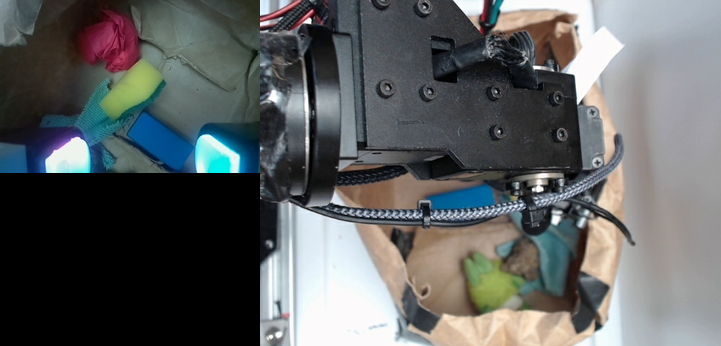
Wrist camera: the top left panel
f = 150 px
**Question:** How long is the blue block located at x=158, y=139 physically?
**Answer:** 61 mm

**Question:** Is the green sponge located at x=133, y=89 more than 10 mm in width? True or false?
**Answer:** true

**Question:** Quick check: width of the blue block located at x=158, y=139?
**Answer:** 29 mm

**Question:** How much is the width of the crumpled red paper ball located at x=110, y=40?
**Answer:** 51 mm

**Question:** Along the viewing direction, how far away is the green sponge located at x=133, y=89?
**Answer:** 111 mm

